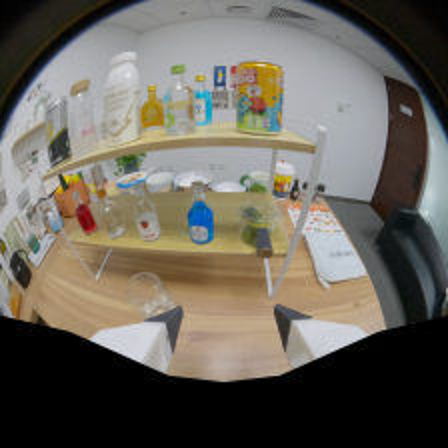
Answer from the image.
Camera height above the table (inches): 14.2
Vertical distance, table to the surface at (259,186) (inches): 2.7
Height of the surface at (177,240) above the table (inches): 6.3
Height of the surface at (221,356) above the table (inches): 0.0
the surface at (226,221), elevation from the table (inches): 6.2
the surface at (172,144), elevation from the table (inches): 12.7
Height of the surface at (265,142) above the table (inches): 12.8
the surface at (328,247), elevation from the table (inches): 0.8
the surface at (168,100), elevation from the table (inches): 14.8
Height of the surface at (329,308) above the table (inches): 0.0
